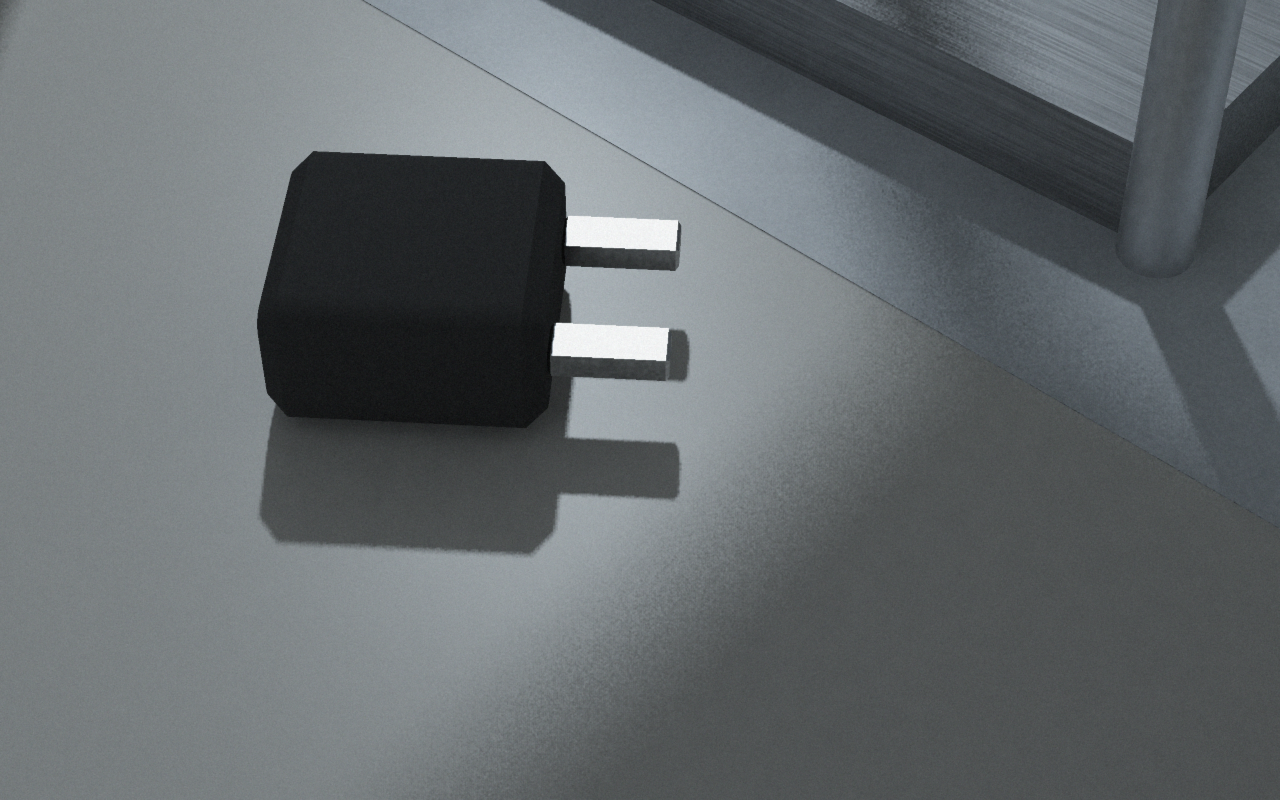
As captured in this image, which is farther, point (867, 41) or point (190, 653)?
point (867, 41)

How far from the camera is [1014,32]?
0.397 m

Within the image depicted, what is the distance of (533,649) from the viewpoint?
33.8cm

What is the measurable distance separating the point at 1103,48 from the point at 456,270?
0.109 metres

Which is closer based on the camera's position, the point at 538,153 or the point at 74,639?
the point at 74,639

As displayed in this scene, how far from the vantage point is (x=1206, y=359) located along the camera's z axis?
0.374m

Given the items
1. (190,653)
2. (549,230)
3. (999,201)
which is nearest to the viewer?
(190,653)

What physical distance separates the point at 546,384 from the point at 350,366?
0.088 ft

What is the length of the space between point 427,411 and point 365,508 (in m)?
0.016

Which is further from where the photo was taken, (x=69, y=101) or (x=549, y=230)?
(x=69, y=101)

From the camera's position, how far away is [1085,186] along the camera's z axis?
0.391 m

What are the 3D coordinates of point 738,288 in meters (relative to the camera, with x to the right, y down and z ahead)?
(0.014, -0.016, 0.384)

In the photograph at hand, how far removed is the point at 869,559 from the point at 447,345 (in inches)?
2.49

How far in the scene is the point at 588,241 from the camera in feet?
1.222

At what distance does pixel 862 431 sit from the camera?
364mm

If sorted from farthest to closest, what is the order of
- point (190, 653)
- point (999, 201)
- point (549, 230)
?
point (999, 201) → point (549, 230) → point (190, 653)

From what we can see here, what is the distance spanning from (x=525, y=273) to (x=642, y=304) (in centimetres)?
3.2

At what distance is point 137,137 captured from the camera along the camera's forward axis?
40.8 cm

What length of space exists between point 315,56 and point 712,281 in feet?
0.270

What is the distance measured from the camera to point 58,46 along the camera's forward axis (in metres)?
0.424

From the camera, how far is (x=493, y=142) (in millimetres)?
407

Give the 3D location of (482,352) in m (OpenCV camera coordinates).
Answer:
(-0.021, -0.006, 0.350)

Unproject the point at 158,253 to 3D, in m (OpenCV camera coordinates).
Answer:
(-0.072, -0.022, 0.390)
